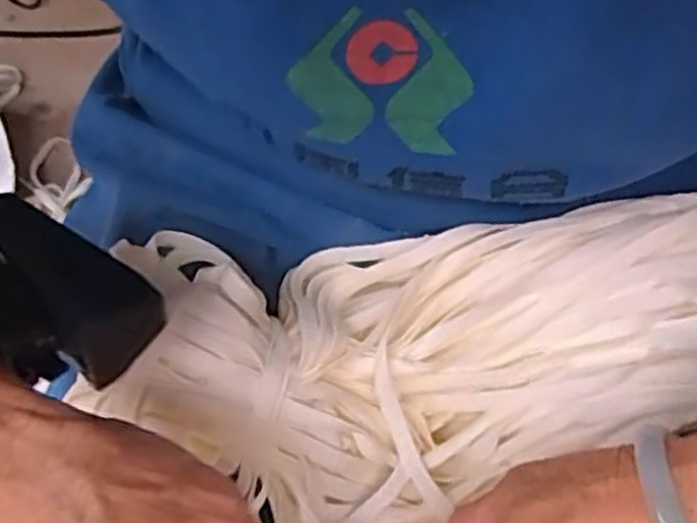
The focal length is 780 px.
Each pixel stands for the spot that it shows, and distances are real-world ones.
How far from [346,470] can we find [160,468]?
0.475 ft

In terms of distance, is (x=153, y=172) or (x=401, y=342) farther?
(x=153, y=172)

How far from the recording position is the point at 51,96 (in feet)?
2.97

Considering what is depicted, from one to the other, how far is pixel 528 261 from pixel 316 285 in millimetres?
96

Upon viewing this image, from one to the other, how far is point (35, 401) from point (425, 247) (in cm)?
18.3

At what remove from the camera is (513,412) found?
34.0cm

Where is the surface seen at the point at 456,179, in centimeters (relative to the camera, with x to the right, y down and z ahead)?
(4.3, -3.3, 30.5)

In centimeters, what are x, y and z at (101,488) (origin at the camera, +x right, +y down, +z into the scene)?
(-5.8, 5.3, 19.8)

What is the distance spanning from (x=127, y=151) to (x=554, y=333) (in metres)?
0.23

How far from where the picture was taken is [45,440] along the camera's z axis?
0.20 metres

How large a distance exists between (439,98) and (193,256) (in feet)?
0.45

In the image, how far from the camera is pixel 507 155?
0.958ft

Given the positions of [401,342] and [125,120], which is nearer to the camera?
[401,342]

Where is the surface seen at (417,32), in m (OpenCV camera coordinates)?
(0.024, -0.079, 0.259)

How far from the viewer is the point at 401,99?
28.0cm

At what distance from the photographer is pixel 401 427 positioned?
1.124 feet

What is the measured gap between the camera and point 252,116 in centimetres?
31.6

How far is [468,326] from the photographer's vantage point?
33.8 cm

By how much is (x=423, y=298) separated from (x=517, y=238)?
0.159 feet

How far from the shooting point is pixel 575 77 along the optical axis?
0.840ft
